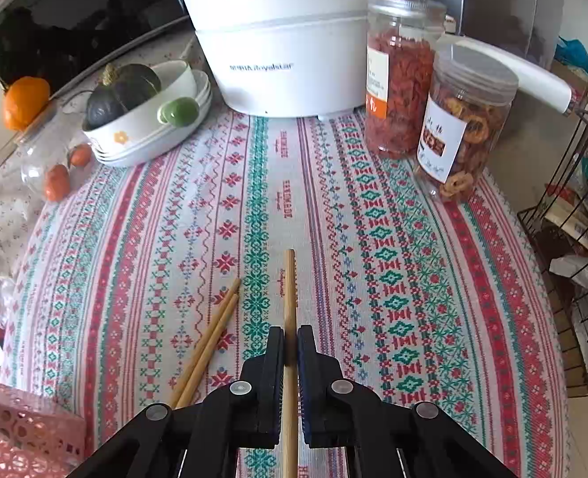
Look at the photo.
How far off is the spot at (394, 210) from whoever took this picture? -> Approximately 20.1 cm
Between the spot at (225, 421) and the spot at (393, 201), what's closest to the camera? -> The spot at (225, 421)
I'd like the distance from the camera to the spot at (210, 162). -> Approximately 25.7 cm
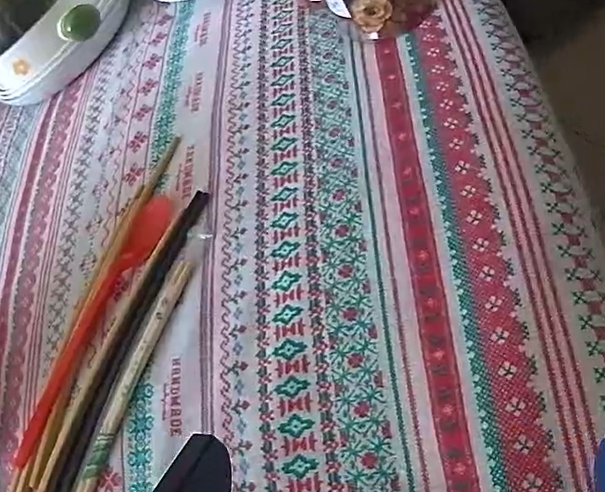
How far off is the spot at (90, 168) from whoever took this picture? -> Approximately 40.3 cm
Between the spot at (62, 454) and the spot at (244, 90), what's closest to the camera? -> The spot at (62, 454)
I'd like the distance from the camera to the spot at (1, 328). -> Approximately 37.4 cm
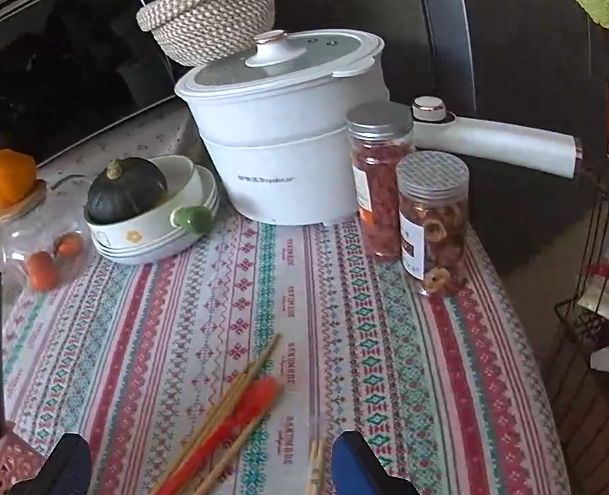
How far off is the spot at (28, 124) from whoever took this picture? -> Approximately 50.9 cm
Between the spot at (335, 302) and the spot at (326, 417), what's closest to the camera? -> The spot at (326, 417)
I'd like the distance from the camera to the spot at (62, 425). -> Approximately 31.8 cm
